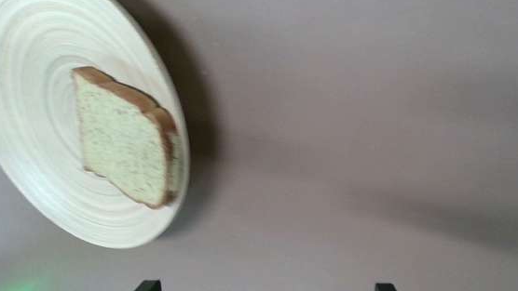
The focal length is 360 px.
From the viewpoint of someone looking back toward the camera, is the plate at 60,23 on their left or right?
[A] right
[B] left
-> [A] right
After the wrist spins the camera 180 degrees about its viewing axis, where does the plate at 60,23 appear, left or right?
[A] left
[B] right
-> [B] right
